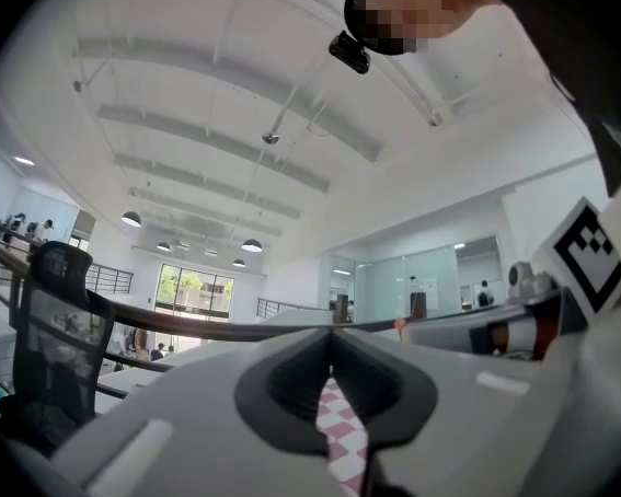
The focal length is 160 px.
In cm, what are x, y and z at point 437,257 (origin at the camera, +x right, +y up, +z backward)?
(275.8, -20.9, -301.3)

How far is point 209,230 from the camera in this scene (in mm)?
5690

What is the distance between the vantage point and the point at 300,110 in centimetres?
189.7

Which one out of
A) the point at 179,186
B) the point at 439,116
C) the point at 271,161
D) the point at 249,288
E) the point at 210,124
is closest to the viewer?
the point at 439,116

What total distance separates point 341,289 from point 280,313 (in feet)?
9.528

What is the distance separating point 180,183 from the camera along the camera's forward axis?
3.485 meters

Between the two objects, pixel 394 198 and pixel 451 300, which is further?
pixel 451 300

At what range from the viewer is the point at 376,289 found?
4227 mm

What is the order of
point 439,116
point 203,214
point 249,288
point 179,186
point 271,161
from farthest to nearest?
1. point 249,288
2. point 203,214
3. point 179,186
4. point 271,161
5. point 439,116

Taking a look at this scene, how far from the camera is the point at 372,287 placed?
4336 millimetres

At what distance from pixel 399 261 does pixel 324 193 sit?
2.533 meters

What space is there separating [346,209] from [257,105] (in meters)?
2.392

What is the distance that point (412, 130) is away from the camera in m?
1.966

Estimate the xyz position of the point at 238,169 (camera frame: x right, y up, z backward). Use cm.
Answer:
(-165.0, 177.8, -340.3)

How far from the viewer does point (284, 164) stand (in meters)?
2.999

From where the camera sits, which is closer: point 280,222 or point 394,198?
point 394,198

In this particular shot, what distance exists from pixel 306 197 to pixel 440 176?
10.586ft

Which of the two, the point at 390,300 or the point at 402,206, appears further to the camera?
the point at 390,300

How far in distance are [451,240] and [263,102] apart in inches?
163.72

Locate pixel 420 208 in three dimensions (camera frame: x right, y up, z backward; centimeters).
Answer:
(139.9, 52.0, -183.0)

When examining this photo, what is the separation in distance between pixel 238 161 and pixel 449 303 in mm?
5280

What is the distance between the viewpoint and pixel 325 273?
3992 mm

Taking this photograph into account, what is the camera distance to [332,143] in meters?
2.623
